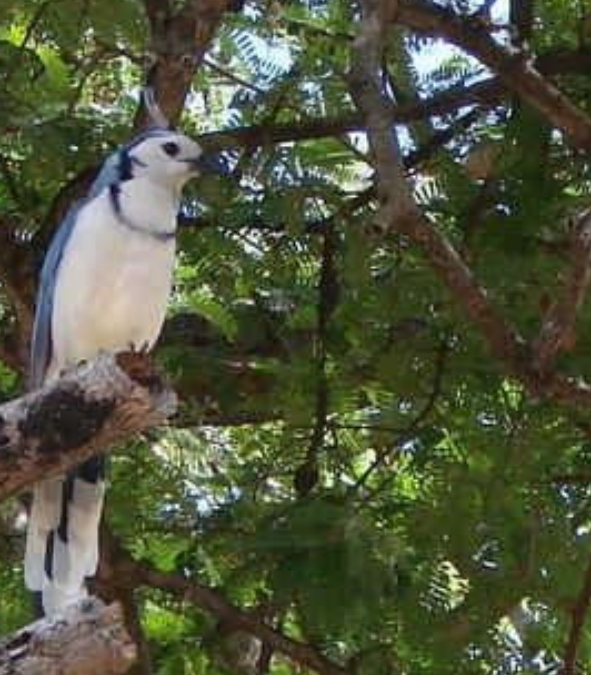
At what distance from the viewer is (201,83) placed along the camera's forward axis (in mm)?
14963

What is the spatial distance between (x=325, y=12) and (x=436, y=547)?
237 cm

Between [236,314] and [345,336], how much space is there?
612 millimetres

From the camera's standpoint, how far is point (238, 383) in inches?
533

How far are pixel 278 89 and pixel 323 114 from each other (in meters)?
0.27

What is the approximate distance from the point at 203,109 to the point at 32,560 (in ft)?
15.3

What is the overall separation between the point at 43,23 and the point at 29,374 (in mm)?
1061

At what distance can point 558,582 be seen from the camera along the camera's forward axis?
12.3 m

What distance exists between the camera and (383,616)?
1217 centimetres

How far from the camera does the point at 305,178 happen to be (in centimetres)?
1251

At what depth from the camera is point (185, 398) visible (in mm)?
13777

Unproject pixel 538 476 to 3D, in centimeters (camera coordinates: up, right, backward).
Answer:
(-38, 66, -1263)

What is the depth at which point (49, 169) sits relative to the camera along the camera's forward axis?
41.9 feet

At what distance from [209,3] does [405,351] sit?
49.8 inches

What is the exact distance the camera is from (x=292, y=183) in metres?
12.5

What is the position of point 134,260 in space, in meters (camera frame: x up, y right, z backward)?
(0.20, -0.42, -12.12)

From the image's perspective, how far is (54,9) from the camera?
1291cm

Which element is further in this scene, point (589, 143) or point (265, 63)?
point (265, 63)

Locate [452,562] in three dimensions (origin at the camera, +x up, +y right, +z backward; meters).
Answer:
(-0.60, 0.42, -12.42)
